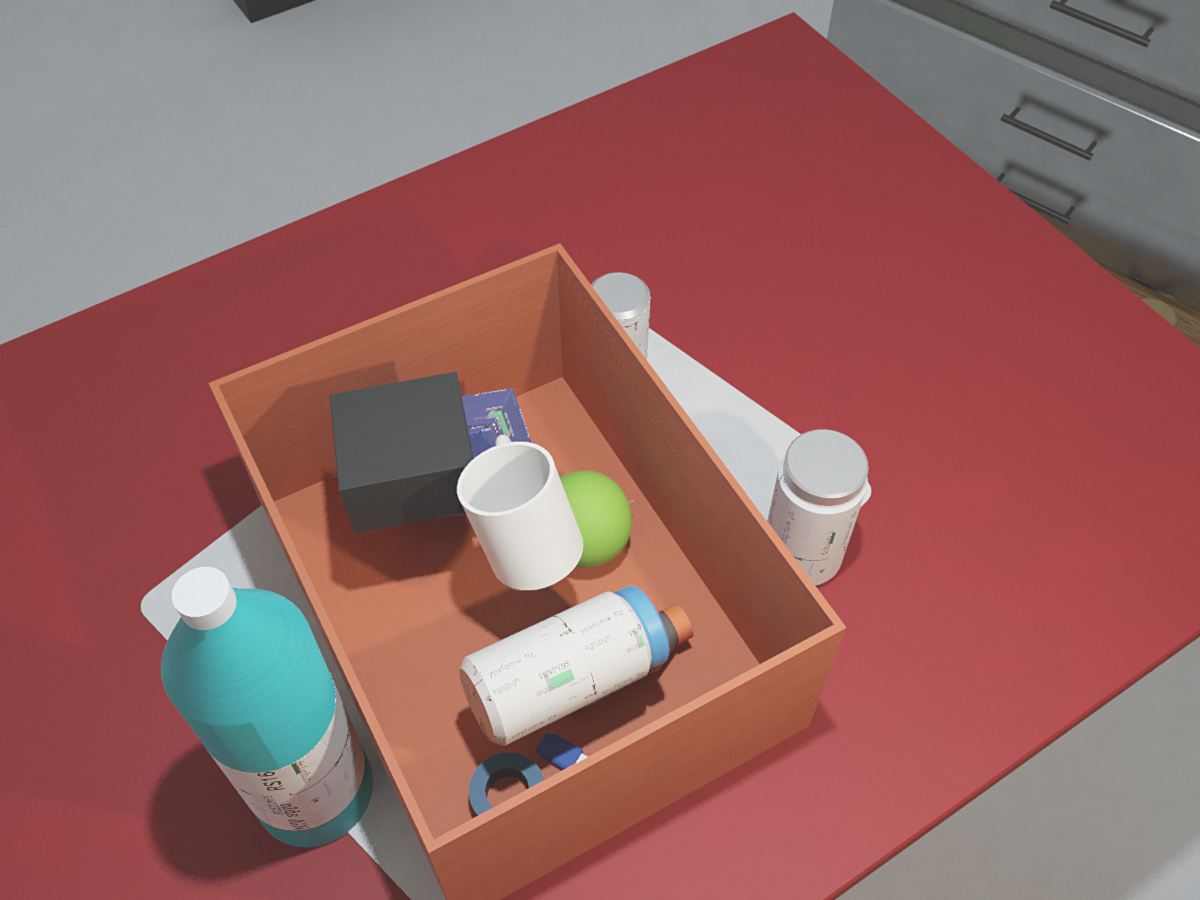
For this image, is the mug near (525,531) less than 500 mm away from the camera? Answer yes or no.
No
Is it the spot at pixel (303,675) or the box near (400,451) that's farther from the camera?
The box near (400,451)
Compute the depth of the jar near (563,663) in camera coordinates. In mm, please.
Approx. 823 mm
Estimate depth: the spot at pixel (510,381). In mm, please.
Approx. 1080 mm
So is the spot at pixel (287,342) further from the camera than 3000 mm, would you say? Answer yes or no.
No
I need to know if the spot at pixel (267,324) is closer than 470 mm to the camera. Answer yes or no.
No
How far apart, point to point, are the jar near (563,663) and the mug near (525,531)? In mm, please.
Approx. 95 mm
